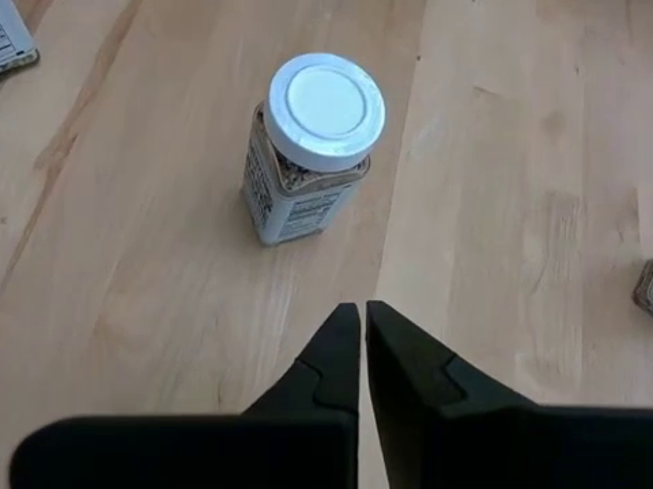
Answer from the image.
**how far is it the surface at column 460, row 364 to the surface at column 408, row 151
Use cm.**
About 23.9 cm.

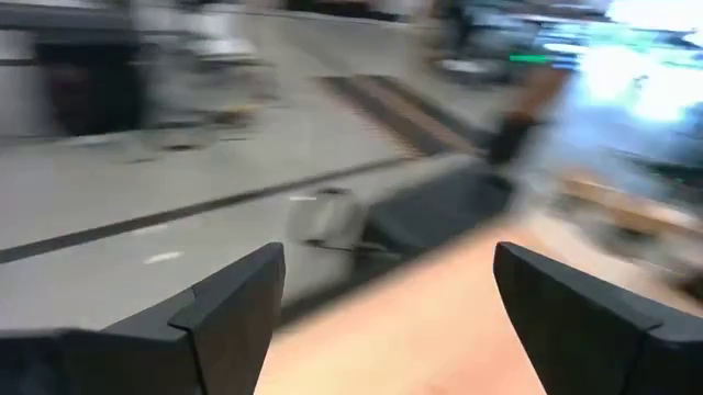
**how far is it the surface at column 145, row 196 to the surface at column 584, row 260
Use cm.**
About 168.8 cm.

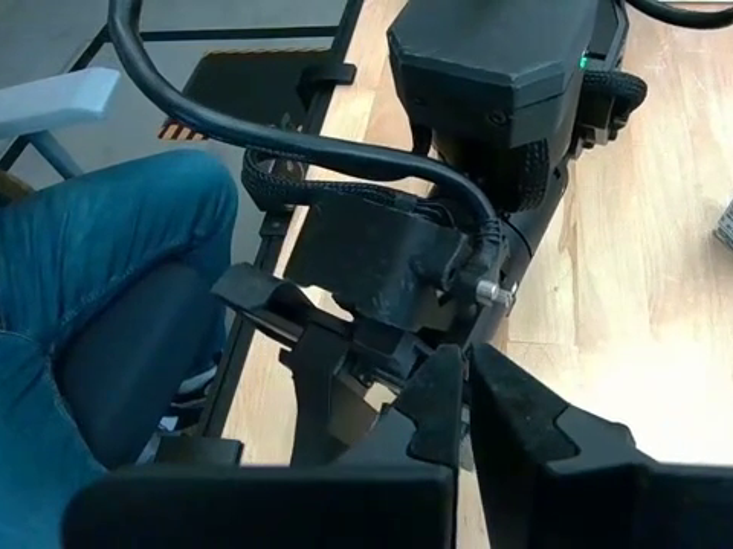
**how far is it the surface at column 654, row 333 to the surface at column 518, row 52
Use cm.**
About 24.5 cm.

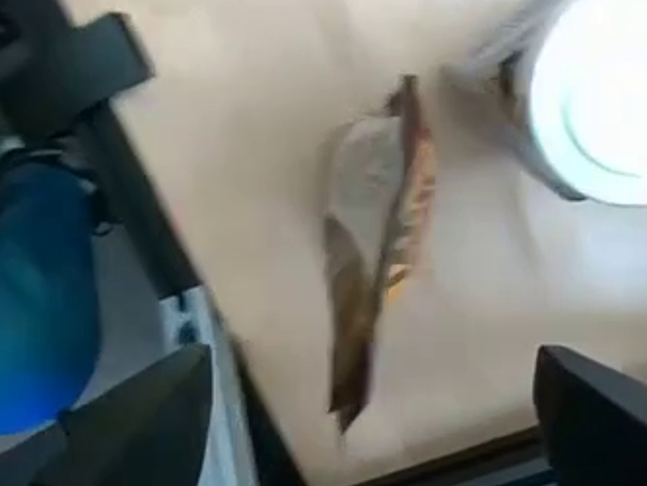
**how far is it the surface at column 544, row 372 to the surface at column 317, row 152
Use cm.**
About 14.3 cm.

